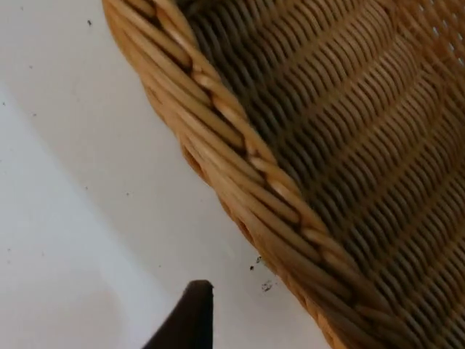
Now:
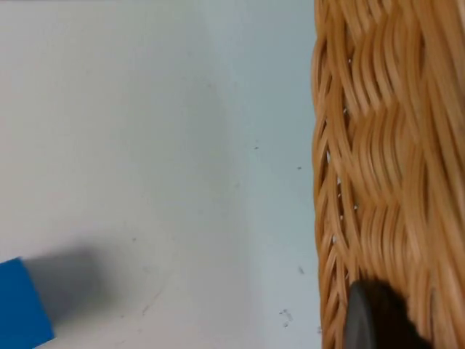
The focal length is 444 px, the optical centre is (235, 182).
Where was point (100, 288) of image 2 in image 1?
out of view
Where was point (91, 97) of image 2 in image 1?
out of view
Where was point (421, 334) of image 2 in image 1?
on the gripper
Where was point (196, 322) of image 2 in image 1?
out of view
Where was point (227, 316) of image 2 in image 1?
[133, 316]
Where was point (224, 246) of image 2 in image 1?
[86, 175]
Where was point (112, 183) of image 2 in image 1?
out of view
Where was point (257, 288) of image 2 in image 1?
[186, 237]
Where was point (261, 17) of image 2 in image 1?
out of view
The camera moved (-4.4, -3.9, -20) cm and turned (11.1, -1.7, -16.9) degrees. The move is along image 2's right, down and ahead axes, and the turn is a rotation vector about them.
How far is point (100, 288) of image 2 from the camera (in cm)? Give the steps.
Match in image 1: out of view, so can't triangulate
Depth by eye ≈ 31.3 cm
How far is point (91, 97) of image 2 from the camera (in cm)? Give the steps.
Match in image 1: out of view, so can't triangulate
Depth by eye ≈ 34.4 cm
